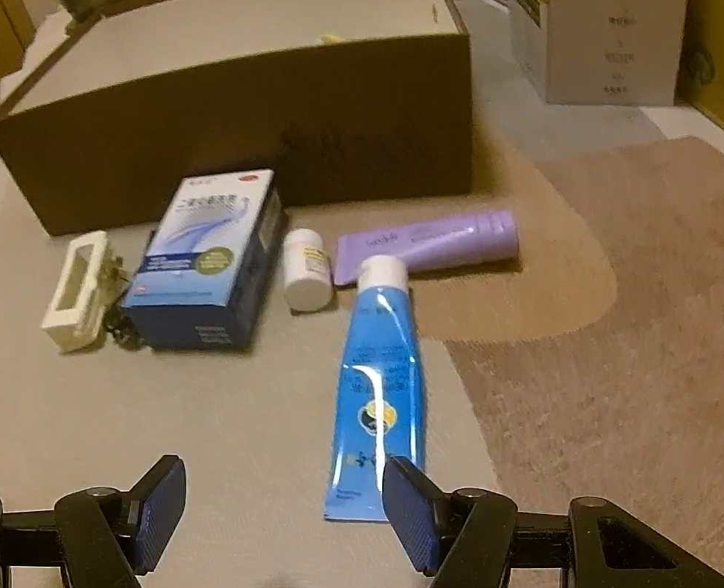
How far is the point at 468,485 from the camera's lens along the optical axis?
0.775 ft

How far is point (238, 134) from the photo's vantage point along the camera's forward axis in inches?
13.30

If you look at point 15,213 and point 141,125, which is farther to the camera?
point 15,213

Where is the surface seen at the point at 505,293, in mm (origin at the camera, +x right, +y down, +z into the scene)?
(83, -1, 309)

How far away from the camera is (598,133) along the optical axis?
16.25 inches

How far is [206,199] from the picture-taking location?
0.336 m

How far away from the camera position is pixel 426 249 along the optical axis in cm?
31.4

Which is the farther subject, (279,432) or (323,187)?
(323,187)

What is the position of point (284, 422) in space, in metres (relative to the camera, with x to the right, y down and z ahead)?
(-0.038, 0.065, 0.269)

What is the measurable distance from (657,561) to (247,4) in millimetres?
559

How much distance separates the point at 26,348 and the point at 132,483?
148 mm

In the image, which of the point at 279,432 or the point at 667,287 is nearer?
the point at 279,432

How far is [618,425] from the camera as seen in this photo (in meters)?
0.246

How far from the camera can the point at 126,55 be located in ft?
1.719

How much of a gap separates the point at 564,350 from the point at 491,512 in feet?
0.689

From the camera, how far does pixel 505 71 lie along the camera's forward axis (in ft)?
1.626

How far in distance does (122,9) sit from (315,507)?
524 mm
